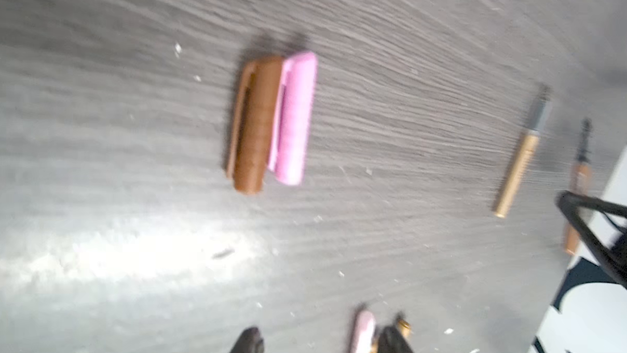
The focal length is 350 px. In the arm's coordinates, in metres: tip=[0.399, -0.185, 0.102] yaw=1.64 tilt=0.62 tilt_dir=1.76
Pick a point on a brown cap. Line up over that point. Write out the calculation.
Brown cap: pixel (255, 123)
Where the gripper would land: (202, 206)
Gap right in the picture: about 0.023 m
Gap up in the picture: about 0.036 m
Picture right, in the arm's axes = (cos(yaw), sin(yaw)) = (cos(1.64), sin(1.64)) = (-0.069, 0.998)
Picture up, in the arm's axes = (-sin(yaw), cos(yaw)) = (-0.998, -0.069)
Move = gap right * picture right + gap up * picture up = 0.023 * (-0.069, 0.998) + 0.036 * (-0.998, -0.069) = (-0.038, 0.020) m
Goal = tip + move = (0.399, -0.185) + (-0.038, 0.020) = (0.361, -0.165) m
Distance to move = sqrt((-0.038)^2 + 0.020^2) = 0.043 m
Lined up before the move (within 0.02 m)? 0.043 >= 0.02, so no
